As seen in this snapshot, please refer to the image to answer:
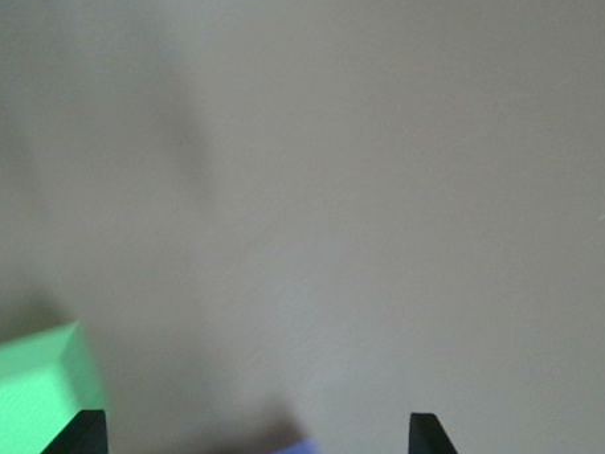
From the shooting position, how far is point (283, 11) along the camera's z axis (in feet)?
0.977

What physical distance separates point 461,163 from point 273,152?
0.410 ft

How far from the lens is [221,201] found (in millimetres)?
304

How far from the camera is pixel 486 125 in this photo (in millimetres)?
340

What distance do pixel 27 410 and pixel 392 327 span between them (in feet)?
0.724

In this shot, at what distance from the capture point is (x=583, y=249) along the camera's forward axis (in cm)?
37.3

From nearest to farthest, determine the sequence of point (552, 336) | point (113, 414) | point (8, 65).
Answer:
point (8, 65) → point (113, 414) → point (552, 336)

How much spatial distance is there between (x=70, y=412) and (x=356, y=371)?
18.0 cm

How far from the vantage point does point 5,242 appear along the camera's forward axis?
27.8 centimetres

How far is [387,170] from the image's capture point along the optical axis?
1.074 feet

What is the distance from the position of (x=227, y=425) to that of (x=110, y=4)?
0.258 meters

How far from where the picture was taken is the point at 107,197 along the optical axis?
0.288 meters

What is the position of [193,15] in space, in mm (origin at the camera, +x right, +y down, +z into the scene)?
(-60, -117, 286)

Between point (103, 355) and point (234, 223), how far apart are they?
111 mm

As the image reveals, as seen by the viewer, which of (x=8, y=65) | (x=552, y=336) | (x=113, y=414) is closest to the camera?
(x=8, y=65)

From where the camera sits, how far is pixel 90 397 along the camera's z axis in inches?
11.12

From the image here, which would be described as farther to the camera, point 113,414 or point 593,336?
point 593,336

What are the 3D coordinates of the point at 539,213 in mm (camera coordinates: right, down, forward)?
(164, -9, 359)

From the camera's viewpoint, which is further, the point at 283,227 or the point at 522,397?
the point at 522,397

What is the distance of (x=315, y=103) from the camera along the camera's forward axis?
31.0 cm

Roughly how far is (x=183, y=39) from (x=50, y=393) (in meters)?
0.197

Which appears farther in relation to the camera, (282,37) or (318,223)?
(318,223)

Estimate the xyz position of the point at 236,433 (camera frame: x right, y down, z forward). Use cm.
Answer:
(-4.3, 13.5, 32.8)
